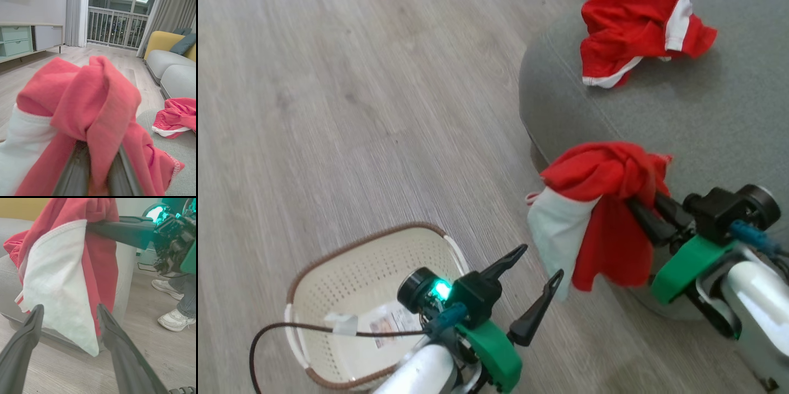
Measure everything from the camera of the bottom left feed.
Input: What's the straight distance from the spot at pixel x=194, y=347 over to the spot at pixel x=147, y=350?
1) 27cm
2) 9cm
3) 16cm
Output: 1
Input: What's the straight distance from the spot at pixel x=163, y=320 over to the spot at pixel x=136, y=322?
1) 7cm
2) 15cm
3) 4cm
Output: 2
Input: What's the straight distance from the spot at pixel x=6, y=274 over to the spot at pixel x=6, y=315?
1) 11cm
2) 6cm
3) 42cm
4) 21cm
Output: 4
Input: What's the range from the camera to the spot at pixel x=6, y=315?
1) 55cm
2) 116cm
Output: 1
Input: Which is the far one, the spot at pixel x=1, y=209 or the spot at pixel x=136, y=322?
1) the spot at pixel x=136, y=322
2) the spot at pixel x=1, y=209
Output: 2
